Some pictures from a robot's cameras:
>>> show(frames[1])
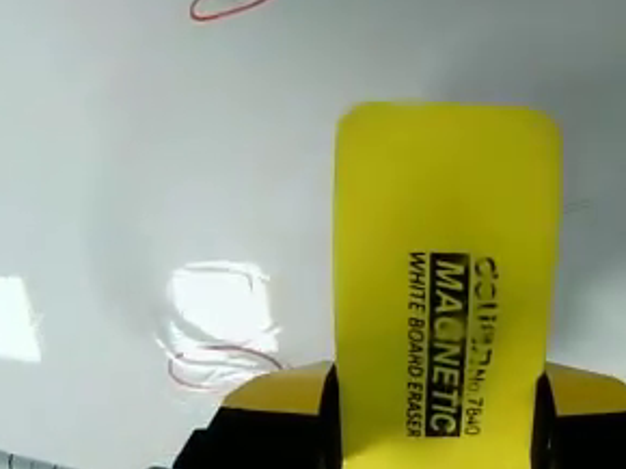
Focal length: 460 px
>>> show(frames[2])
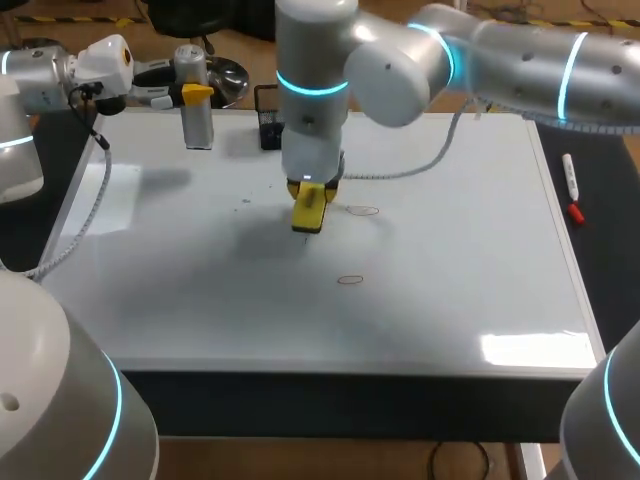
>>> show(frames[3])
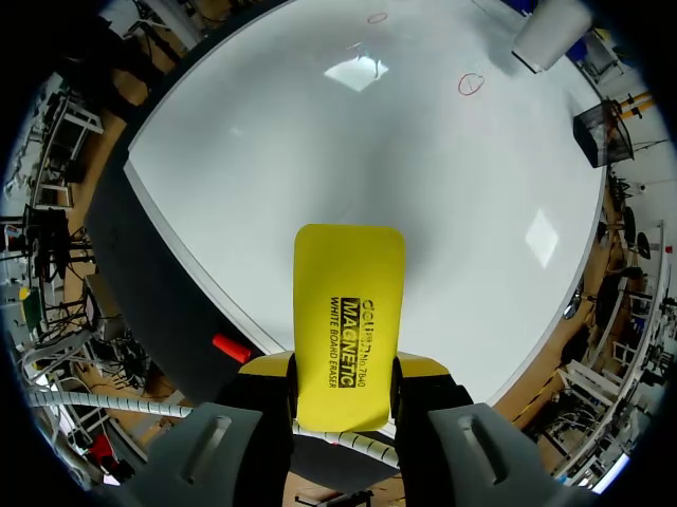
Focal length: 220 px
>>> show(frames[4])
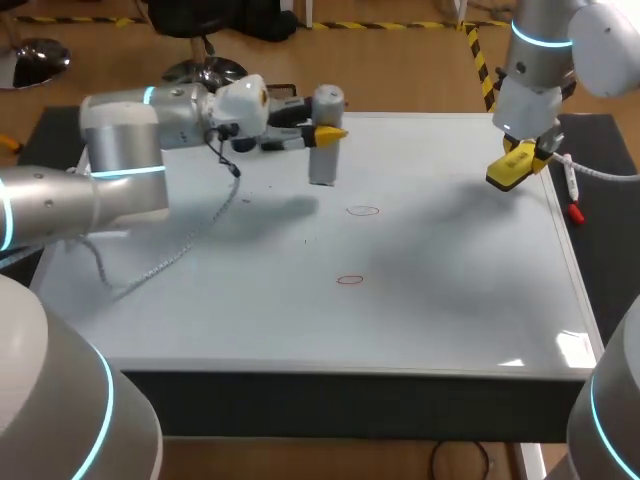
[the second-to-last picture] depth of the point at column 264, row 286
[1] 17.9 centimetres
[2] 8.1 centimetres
1
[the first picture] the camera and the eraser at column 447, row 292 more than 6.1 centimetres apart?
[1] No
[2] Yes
2
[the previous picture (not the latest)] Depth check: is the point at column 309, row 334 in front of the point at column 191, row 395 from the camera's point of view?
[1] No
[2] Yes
2
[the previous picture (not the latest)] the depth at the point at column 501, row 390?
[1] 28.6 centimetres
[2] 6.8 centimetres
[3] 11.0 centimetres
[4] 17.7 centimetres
4
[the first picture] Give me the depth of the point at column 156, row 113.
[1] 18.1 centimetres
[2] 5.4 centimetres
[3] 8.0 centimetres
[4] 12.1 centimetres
1
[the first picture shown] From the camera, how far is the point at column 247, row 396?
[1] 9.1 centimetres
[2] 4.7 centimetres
1
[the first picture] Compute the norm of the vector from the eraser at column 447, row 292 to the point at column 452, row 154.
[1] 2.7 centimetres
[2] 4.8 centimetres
1
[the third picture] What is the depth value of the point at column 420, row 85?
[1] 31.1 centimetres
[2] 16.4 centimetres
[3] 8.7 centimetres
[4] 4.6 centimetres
2
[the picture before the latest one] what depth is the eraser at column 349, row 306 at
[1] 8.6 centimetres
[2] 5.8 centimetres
1
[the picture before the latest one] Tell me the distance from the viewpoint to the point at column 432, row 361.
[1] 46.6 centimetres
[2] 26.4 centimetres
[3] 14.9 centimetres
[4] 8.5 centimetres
4
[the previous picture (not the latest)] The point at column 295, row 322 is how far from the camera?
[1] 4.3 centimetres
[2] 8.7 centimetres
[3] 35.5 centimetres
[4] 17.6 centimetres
2
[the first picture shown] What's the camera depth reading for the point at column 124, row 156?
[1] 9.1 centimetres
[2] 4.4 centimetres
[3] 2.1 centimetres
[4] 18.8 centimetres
4
